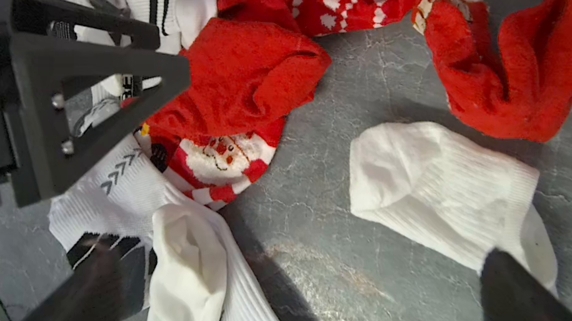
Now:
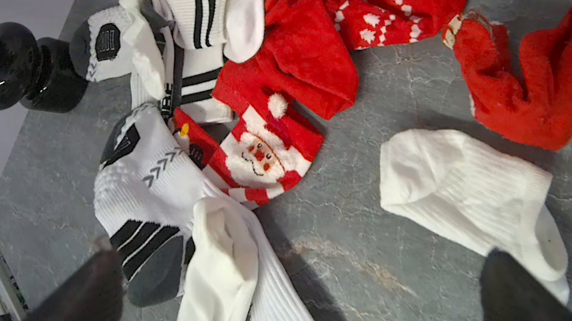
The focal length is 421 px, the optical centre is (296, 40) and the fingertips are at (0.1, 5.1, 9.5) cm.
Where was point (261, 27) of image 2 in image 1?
[213, 16]
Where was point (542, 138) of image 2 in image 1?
[527, 132]
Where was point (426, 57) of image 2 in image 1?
[399, 39]
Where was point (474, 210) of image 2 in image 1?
[453, 214]
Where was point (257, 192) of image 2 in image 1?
[223, 190]
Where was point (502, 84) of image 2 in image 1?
[478, 80]
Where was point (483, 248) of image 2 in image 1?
[463, 256]
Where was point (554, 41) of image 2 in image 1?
[540, 22]
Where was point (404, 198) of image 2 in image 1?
[376, 203]
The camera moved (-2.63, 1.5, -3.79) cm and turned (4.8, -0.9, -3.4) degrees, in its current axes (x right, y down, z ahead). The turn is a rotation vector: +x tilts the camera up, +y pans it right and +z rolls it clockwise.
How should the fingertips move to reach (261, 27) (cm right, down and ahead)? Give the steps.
Match in image 1: (213, 16)
Lens distortion: small
With the camera's turn undone = (213, 16) rotated by (-4.8, 0.9, 3.4) degrees = (221, 47)
Parallax in x = 221 − 261 = -40 px
Pixels from centre = 221 − 296 = -75 px
Depth = (focal length × move right − pixels from centre × move ahead) / parallax = (421 × (-2.63) − (-75) × (-3.79)) / (-40) = (-1107.23 − 284.25) / (-40) = -1391.48 / (-40) = 34.8 cm
Right of the camera = (x − centre x) × depth / focal length = (261 − 296) × 34.8 / 421 = -2.9 cm
Down from the camera = (y − centre y) × depth / focal length = (27 − 40) × 34.8 / 421 = -1.1 cm
From the fingertips = (right, down, depth) − fingertips = (-2.9, -1.1, 34.8) − (0.1, 5.1, 9.5) = (-3.0, -6.2, 25.3) cm
Between the fingers? no
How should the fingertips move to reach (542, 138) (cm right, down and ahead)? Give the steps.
Match in image 1: (527, 132)
Lens distortion: small
With the camera's turn undone = (527, 132) rotated by (-4.8, 0.9, 3.4) degrees = (534, 185)
Parallax in y = 185 − 138 = 47 px
Pixels from centre = 185 − 40 = 145 px
Depth = (focal length × move down − pixels from centre × move ahead) / parallax = (421 × 1.5 − 145 × (-3.79)) / 47 = (631.5 − (-549.55)) / 47 = 1181.05 / 47 = 25.1 cm
Right of the camera ≈ 14.7 cm
Down from the camera ≈ 5.5 cm
From the fingertips = (right, down, depth) − fingertips = (14.7, 5.5, 25.1) − (0.1, 5.1, 9.5) = (14.6, 0.4, 15.6) cm
Between the fingers? no
